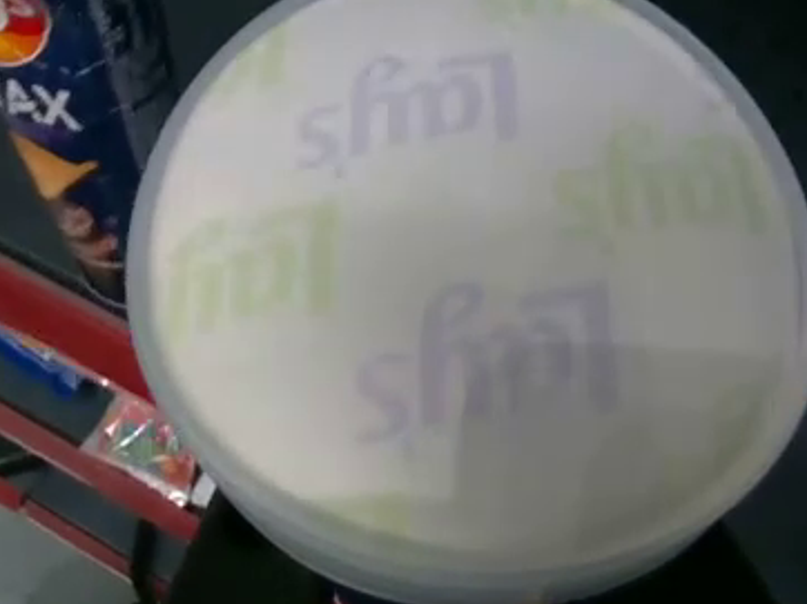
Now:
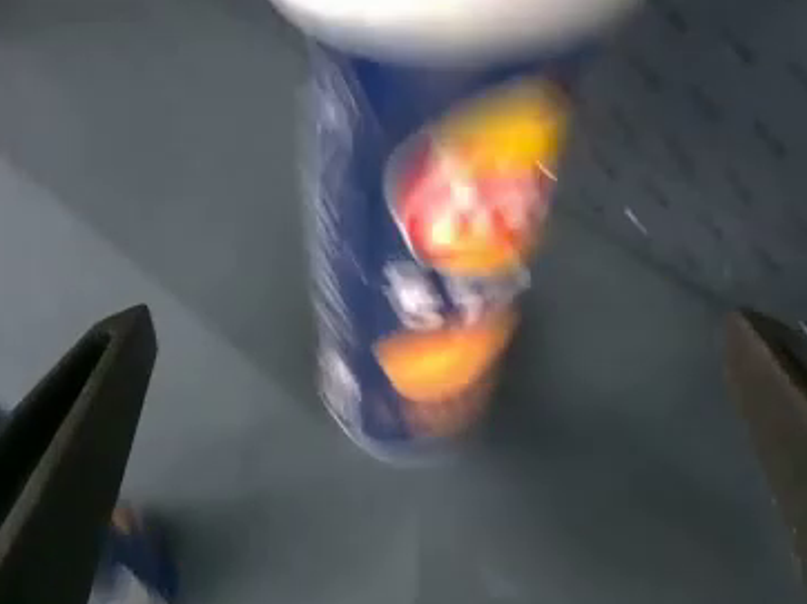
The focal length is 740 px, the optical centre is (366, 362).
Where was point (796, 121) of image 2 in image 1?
out of view
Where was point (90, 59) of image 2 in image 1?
out of view
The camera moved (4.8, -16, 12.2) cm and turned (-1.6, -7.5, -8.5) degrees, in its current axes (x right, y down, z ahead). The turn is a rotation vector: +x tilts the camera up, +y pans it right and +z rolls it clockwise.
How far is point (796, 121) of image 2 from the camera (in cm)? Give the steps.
Match in image 1: out of view, so can't triangulate
Depth by eye ≈ 23.3 cm
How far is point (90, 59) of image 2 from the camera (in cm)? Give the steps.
Match in image 1: out of view, so can't triangulate
Depth by eye ≈ 39.2 cm
